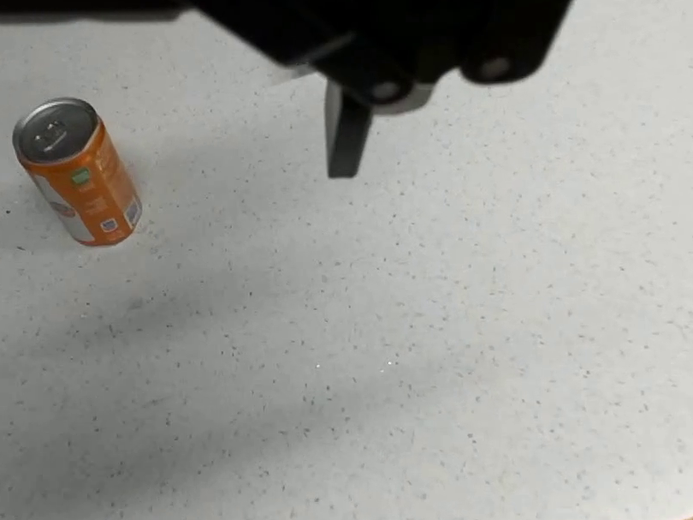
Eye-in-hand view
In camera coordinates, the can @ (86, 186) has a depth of 400 mm.
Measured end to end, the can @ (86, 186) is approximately 104 mm.
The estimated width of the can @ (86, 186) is 55 mm.
